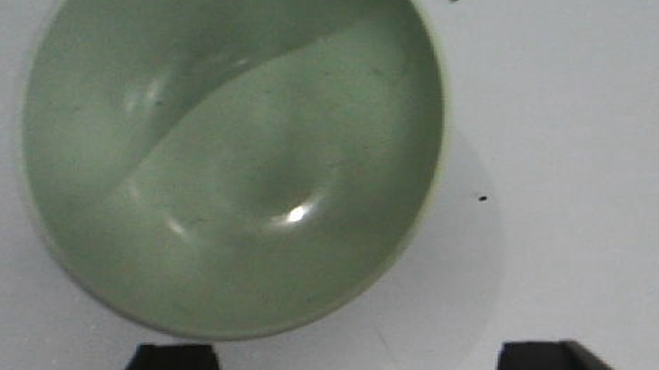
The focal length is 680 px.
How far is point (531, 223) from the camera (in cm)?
26.8
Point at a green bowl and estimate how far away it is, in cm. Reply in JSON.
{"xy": [234, 105], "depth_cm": 27.5}
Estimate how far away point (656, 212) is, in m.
0.267
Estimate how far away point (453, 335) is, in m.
0.263
